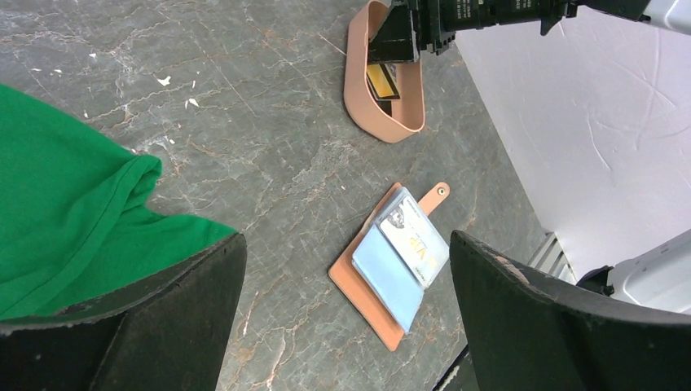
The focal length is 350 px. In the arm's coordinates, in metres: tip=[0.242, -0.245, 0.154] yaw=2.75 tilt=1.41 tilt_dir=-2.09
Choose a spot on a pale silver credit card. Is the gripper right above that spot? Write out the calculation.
Pale silver credit card: pixel (411, 234)
Spot straight below the gripper: (219, 297)
Gap right in the picture ~ 0.186 m
Gap up in the picture ~ 0.087 m
Picture right, in the arm's axes = (cos(yaw), sin(yaw)) = (cos(2.75), sin(2.75)) = (-0.924, 0.382)
Picture up, in the arm's axes = (-sin(yaw), cos(yaw)) = (-0.382, -0.924)
Move = gap right * picture right + gap up * picture up = 0.186 * (-0.924, 0.382) + 0.087 * (-0.382, -0.924) = (-0.205, -0.009) m
Goal = tip + move = (0.242, -0.245) + (-0.205, -0.009) = (0.037, -0.254) m
Length of the move = sqrt((-0.205)**2 + (-0.009)**2) = 0.205 m
Lined up (within 0.02 m)? 0.205 >= 0.02, so no
